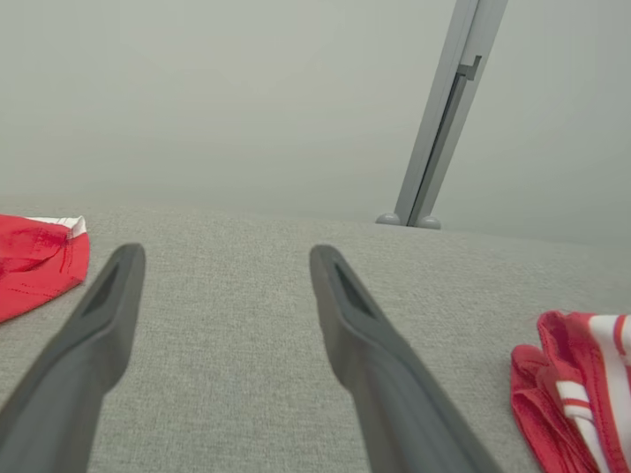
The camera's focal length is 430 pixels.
the point at column 181, row 47 distance to camera = 59.3 cm.
less depth (the point at column 172, row 362 vs the point at column 551, row 302) = The point at column 172, row 362.
the point at column 364, row 364 depth estimate = 7.7 cm.
